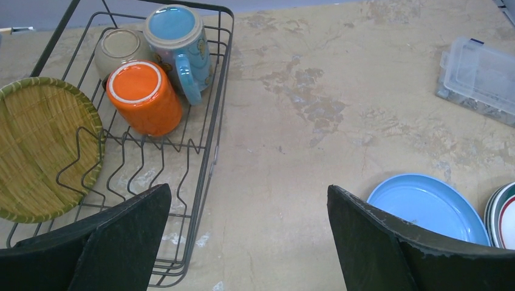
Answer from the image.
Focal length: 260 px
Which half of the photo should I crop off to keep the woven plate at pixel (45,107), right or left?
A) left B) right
B
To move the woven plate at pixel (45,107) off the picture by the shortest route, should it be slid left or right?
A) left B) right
A
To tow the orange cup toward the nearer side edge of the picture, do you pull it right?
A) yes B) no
B
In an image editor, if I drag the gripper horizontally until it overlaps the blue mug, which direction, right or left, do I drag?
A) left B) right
A
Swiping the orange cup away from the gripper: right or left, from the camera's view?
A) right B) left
B
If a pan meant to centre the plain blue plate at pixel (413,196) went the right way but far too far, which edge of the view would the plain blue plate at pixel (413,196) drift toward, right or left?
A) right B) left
B
